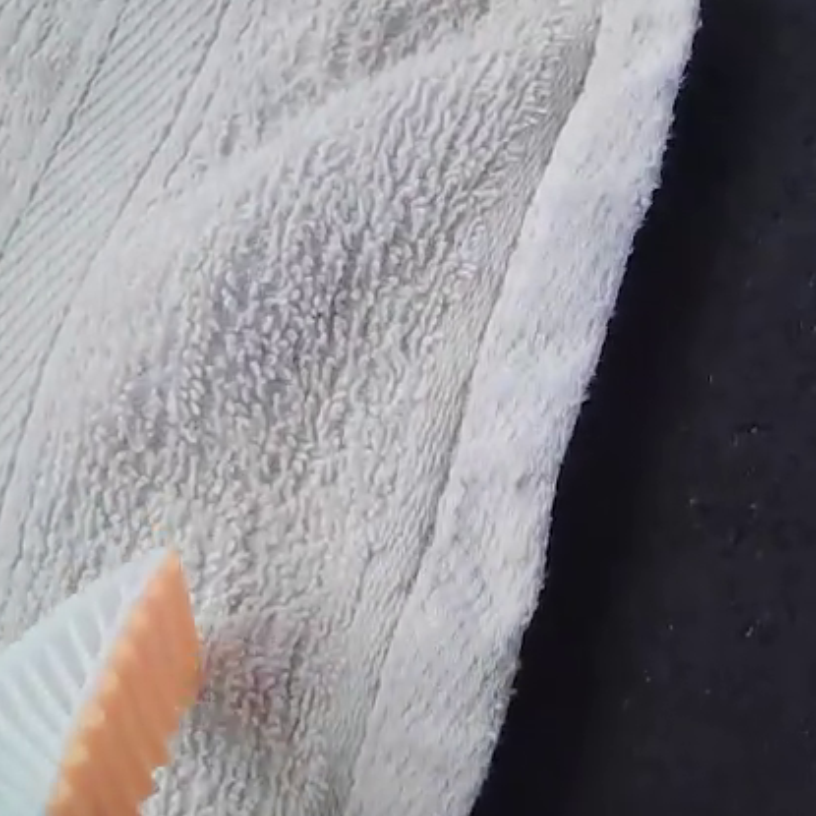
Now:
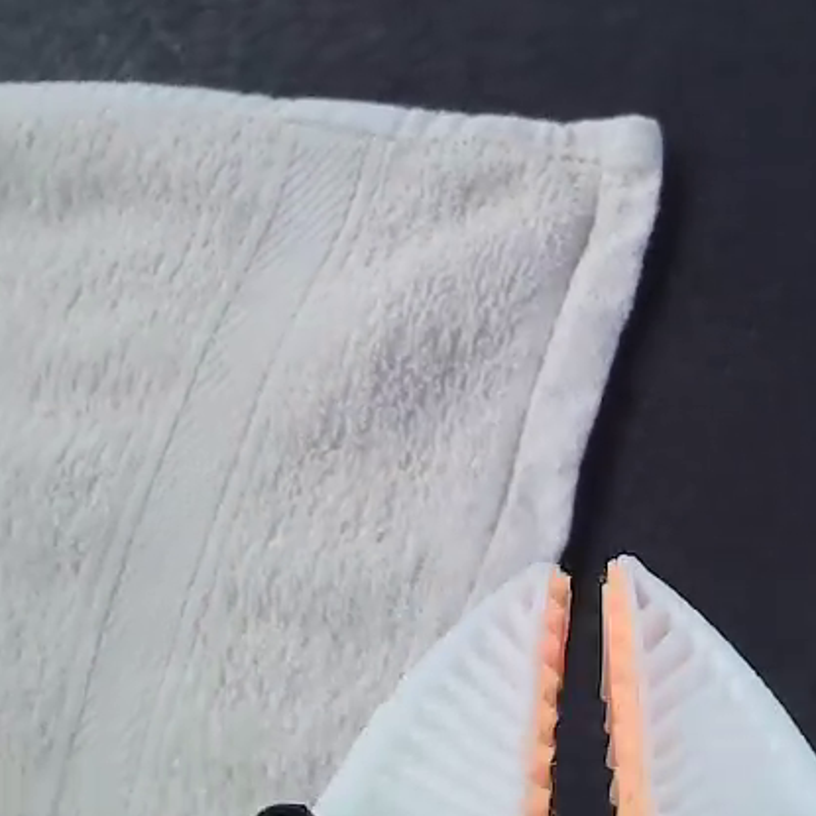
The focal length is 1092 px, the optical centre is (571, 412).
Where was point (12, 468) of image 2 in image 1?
out of view
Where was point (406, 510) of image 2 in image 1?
[269, 557]
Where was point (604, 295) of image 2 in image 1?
[608, 167]
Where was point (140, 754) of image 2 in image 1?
out of view
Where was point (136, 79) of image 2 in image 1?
out of view
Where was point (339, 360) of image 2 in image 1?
[164, 296]
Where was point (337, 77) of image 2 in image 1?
out of view
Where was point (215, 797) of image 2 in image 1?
out of view
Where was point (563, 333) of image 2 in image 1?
[539, 236]
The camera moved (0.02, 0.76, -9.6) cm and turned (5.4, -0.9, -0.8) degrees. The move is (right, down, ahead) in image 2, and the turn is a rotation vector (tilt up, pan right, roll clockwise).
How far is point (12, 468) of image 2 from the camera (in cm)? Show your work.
In image 1: out of view, so can't triangulate
Depth ≈ 22.3 cm
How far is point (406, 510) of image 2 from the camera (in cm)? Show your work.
In image 1: (269, 557)
Lens distortion: too large to triangulate
Depth ≈ 21.2 cm
